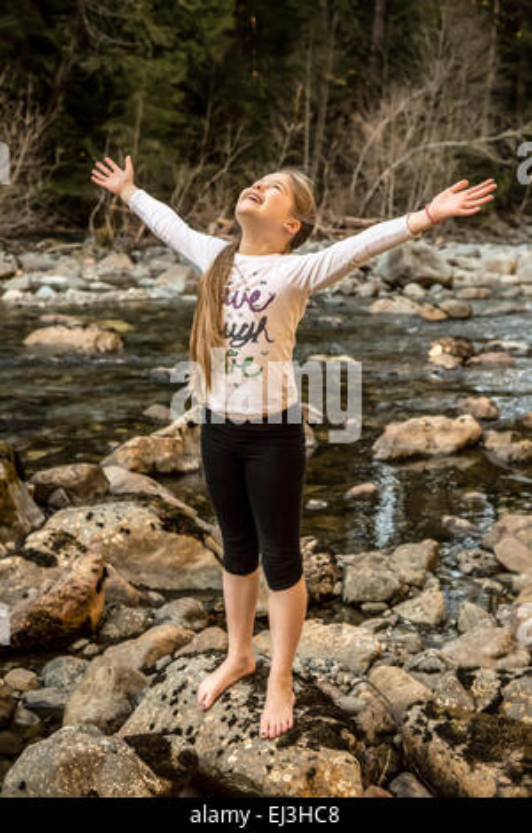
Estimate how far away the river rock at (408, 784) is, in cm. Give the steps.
Edge pixels: (388, 788), (427, 789)
True size ≈ 11.5 cm
Size in pixels = √((427 - 388)² + (789 - 788)²) = 39 px
Focal length ≈ 880 px
Distance from the camera = focal length × true size / size in pixels = 880 × 11.5 / 39 = 259.5 cm
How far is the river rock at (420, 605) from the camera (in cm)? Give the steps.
Edge pixels: (393, 609), (446, 609)
True size ≈ 23.5 cm
Size in pixels = 446 - 393 = 53 px
Distance from the camera = focal length × true size / size in pixels = 880 × 23.5 / 53 = 390.2 cm
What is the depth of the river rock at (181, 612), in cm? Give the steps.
Edge pixels: (154, 612), (208, 623)
True size ≈ 24.0 cm
Size in pixels = √((208 - 154)² + (623 - 612)²) = 55 px
Distance from the camera = focal length × true size / size in pixels = 880 × 24.0 / 55 = 384.0 cm
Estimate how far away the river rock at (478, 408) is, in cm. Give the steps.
Edge pixels: (458, 408), (498, 408)
True size ≈ 33.9 cm
Size in pixels = 498 - 458 = 40 px
Distance from the camera = focal length × true size / size in pixels = 880 × 33.9 / 40 = 745.8 cm
